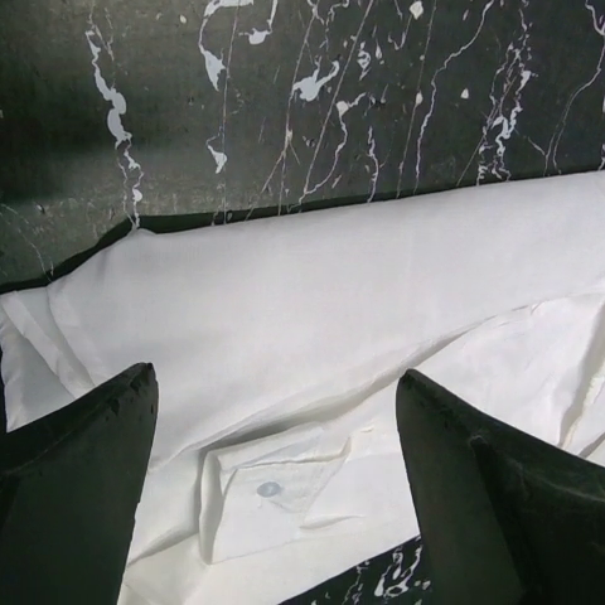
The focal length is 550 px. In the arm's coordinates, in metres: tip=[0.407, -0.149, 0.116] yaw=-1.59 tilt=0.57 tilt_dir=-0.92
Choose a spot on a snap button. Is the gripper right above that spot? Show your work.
Snap button: at (269, 488)
Going straight down, the gripper lands at: (174, 247)
Offset right in the image ≈ 0.035 m
Offset up in the image ≈ -0.144 m
Image right, in the arm's axes = (cos(yaw), sin(yaw)) = (cos(-1.59), sin(-1.59)) = (-0.019, -1.000)
Image up, in the arm's axes = (-sin(yaw), cos(yaw)) = (1.000, -0.019)
Move = offset right · image right + offset up · image up = 0.035 · (-0.019, -1.000) + (-0.144) · (1.000, -0.019) = (-0.145, -0.032) m
Goal = tip + move = (0.407, -0.149) + (-0.145, -0.032) = (0.262, -0.181) m
Length of the move = √((-0.145)² + (-0.032)²) = 0.148 m
Lined up (within 0.02 m)? 0.148 ≥ 0.02, so no
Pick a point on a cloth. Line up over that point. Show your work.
Cloth: at (364, 289)
Going straight down, the gripper lands at: (174, 247)
Offset right in the image ≈ 0.089 m
Offset up in the image ≈ -0.036 m
Image right, in the arm's axes = (cos(yaw), sin(yaw)) = (cos(-1.59), sin(-1.59)) = (-0.019, -1.000)
Image up, in the arm's axes = (-sin(yaw), cos(yaw)) = (1.000, -0.019)
Move = offset right · image right + offset up · image up = 0.089 · (-0.019, -1.000) + (-0.036) · (1.000, -0.019) = (-0.038, -0.088) m
Goal = tip + move = (0.407, -0.149) + (-0.038, -0.088) = (0.369, -0.237) m
Length of the move = √((-0.038)² + (-0.088)²) = 0.096 m
Already lined up (within 0.02 m)? 0.096 ≥ 0.02, so no
